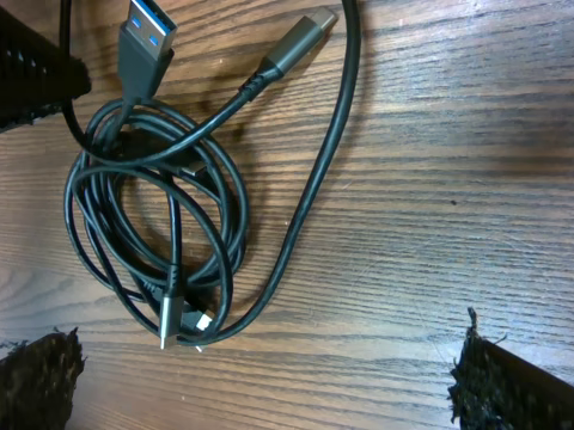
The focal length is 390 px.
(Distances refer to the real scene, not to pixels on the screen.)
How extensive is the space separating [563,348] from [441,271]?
4.8 cm

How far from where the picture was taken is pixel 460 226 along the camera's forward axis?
5.71 inches

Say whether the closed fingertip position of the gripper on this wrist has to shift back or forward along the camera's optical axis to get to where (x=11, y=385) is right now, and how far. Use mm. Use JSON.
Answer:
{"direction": "back", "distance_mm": 27}

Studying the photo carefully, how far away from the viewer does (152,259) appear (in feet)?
0.683

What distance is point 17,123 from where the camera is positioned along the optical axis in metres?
0.175

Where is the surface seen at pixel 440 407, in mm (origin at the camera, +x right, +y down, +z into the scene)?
(68, 85, 173)

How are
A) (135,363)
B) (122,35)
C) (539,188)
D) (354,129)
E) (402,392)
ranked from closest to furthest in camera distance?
1. (122,35)
2. (539,188)
3. (354,129)
4. (402,392)
5. (135,363)

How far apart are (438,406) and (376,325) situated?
4.5cm

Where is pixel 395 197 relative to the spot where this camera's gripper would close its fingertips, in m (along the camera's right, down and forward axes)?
(0.046, -0.041, 0.058)

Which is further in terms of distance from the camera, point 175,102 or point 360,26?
point 175,102

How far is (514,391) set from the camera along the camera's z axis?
0.250 feet

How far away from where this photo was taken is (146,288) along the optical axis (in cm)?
21.6

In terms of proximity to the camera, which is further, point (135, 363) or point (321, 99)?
point (135, 363)

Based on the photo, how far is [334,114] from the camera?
5.77 inches

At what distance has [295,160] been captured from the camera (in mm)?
166

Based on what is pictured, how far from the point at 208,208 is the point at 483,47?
0.134m

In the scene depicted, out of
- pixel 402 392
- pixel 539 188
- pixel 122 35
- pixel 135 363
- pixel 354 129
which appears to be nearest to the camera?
pixel 122 35

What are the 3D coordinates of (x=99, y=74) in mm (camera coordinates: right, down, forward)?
(-100, -75, 201)

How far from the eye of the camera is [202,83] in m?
0.175

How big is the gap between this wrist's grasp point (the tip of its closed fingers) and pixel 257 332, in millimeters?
118

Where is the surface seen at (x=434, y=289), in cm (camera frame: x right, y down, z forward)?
(5.9, 3.0, 15.7)

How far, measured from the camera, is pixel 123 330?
0.266m

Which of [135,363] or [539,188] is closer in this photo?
[539,188]

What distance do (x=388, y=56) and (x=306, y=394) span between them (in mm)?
169

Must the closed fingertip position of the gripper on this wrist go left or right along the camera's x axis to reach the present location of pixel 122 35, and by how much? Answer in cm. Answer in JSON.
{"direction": "left", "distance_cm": 4.1}

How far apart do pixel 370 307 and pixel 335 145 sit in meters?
0.074

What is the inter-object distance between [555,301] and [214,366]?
17.8cm
